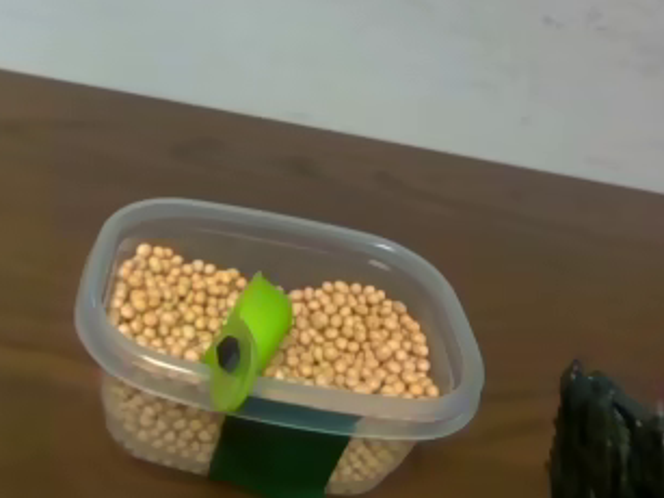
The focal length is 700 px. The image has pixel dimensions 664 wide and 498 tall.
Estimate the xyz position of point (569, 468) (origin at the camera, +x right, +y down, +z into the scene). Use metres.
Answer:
(0.028, 0.026, 0.094)

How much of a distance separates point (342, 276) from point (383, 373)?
0.205 ft

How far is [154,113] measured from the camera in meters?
0.564

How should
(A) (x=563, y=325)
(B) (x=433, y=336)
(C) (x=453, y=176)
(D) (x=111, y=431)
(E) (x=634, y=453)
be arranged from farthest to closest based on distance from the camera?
(C) (x=453, y=176) → (A) (x=563, y=325) → (B) (x=433, y=336) → (D) (x=111, y=431) → (E) (x=634, y=453)

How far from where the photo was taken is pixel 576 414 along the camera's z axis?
0.314 feet

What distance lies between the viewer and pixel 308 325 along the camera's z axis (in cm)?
32.4

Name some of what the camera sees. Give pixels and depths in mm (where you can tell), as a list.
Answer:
- green scoop (245, 354): 210 mm
- clear tub (282, 221)

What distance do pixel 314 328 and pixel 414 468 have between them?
8.1 centimetres

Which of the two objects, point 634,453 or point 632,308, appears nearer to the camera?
point 634,453

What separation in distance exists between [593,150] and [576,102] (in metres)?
0.054

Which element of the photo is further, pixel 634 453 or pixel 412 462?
pixel 412 462

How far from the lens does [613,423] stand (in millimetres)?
89

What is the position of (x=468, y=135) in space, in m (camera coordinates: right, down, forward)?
(0.118, -0.104, 0.667)

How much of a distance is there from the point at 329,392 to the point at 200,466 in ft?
0.234

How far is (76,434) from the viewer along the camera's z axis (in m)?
0.289

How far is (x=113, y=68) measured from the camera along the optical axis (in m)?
0.573

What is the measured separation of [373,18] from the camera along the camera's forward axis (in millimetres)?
590

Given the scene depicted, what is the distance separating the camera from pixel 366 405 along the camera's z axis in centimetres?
25.5
